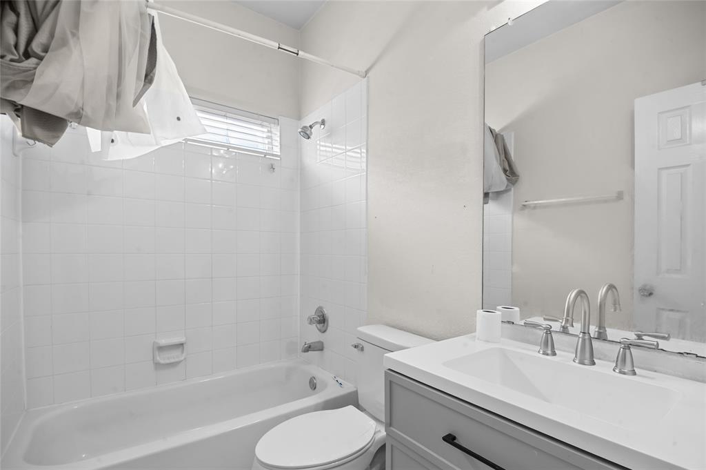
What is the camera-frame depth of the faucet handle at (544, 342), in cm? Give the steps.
Opposite edges: (534, 321), (553, 356)
Physical size across the view: about 12.3 cm
Size in the image = sqrt((553 - 534)^2 + (356 - 321)^2) = 40 px
Focal length: about 310 px
Depth = focal length * physical size / size in the image = 310 * 12.3 / 40 = 95.3 cm
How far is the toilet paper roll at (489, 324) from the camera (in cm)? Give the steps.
Opposite edges: (488, 309), (488, 342)
Physical size across the view: about 11.0 cm
Size in the image = 342 - 309 = 33 px
Depth = focal length * physical size / size in the image = 310 * 11.0 / 33 = 103.3 cm
